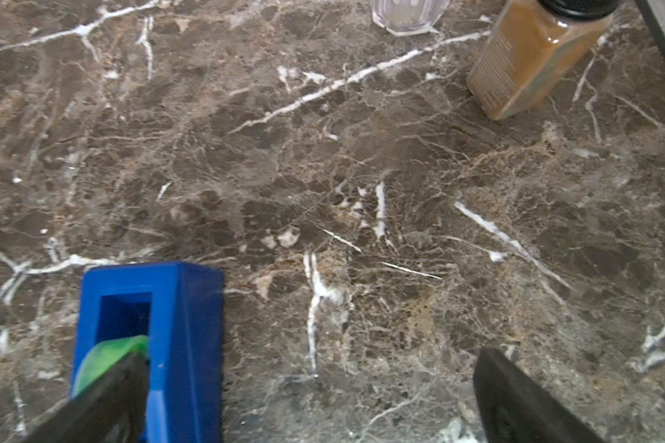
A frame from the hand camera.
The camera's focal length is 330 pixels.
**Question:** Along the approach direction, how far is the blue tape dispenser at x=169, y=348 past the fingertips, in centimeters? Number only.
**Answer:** 5.6

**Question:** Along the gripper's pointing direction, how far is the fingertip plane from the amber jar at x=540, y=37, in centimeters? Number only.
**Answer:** 13.8

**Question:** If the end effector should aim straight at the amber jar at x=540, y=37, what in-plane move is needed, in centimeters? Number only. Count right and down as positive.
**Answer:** +12.8, -7.1

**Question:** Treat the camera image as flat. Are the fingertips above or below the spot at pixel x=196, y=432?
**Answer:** above

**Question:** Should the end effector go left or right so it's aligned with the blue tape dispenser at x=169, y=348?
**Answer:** left

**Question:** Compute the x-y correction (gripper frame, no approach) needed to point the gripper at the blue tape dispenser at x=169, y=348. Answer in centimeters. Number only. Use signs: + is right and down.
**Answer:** -7.4, +6.4

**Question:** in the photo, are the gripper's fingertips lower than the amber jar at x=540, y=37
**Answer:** yes

